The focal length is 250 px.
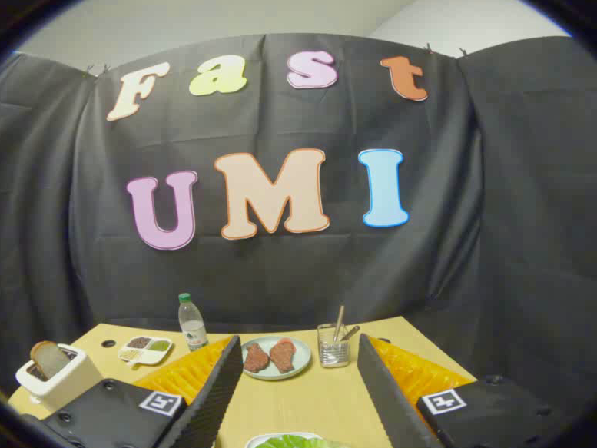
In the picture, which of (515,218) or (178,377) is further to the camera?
(515,218)

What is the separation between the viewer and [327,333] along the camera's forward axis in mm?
640

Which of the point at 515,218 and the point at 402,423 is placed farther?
the point at 515,218

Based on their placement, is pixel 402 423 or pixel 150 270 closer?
pixel 402 423

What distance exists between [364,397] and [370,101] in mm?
1041

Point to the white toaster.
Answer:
(57, 382)

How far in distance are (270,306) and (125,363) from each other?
558 millimetres

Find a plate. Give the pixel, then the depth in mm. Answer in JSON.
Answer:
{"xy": [276, 375], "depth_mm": 491}

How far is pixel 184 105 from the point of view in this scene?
0.769 meters

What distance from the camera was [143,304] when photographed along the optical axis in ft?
2.646

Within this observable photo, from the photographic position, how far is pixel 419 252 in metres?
0.803

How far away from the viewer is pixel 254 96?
0.786 metres

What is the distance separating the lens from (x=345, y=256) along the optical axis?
0.856 m

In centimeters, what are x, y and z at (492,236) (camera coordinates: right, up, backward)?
(69.5, -3.5, -70.8)

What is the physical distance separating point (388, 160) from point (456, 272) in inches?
21.16

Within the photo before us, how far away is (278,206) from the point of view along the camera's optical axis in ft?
2.708

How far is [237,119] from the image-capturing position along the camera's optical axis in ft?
2.592

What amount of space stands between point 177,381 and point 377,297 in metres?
0.856

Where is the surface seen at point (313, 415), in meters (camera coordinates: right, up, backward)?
(0.026, -0.440, -0.365)
